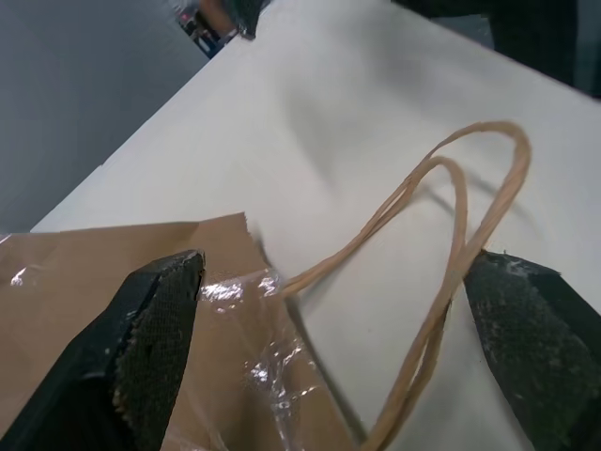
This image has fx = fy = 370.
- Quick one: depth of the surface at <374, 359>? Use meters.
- 0.117 meters
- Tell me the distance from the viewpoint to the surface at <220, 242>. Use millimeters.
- 168 millimeters
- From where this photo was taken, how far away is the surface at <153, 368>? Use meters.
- 0.068 meters
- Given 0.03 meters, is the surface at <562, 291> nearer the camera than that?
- No
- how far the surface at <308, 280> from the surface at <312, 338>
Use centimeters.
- 2.2 centimeters
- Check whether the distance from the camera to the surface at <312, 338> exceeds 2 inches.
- Yes
